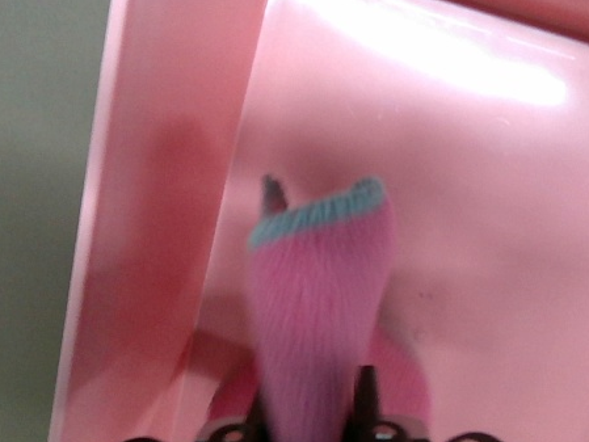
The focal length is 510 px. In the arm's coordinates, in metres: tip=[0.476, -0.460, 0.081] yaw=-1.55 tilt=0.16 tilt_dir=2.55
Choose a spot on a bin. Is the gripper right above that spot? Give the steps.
Bin: pixel (154, 154)
Spot straight below the gripper: (321, 391)
Offset right in the picture ≈ -0.055 m
Offset up in the picture ≈ 0.075 m
Picture right, in the arm's axes = (cos(yaw), sin(yaw)) = (cos(-1.55), sin(-1.55)) = (0.021, -1.000)
Picture up, in the arm's axes = (-sin(yaw), cos(yaw)) = (1.000, 0.021)
Move = offset right × picture right + offset up × picture up = -0.055 × (0.021, -1.000) + 0.075 × (1.000, 0.021) = (0.074, 0.057) m
Target = tip + move = (0.476, -0.460) + (0.074, 0.057) = (0.550, -0.403) m
Length of the move = √(0.074² + 0.057²) = 0.093 m
Lined up (within 0.02 m)? 0.093 ≥ 0.02, so no
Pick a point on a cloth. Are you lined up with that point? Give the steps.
Cloth: pixel (318, 282)
Spot straight below the gripper: (321, 391)
Offset right in the picture ≈ 0.003 m
Offset up in the picture ≈ 0.045 m
Picture right, in the arm's axes = (cos(yaw), sin(yaw)) = (cos(-1.55), sin(-1.55)) = (0.021, -1.000)
Picture up, in the arm's axes = (-sin(yaw), cos(yaw)) = (1.000, 0.021)
Move = offset right × picture right + offset up × picture up = 0.003 × (0.021, -1.000) + 0.045 × (1.000, 0.021) = (0.045, -0.002) m
Target = tip + move = (0.476, -0.460) + (0.045, -0.002) = (0.521, -0.462) m
Length of the move = √(0.045² + (-0.002)²) = 0.045 m
Lined up (within 0.02 m)? 0.045 ≥ 0.02, so no
